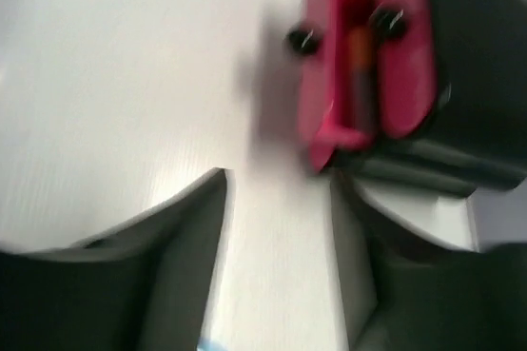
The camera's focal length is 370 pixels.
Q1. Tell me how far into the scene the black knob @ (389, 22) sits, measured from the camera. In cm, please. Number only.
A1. 29.2

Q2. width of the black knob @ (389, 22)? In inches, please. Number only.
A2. 1.1

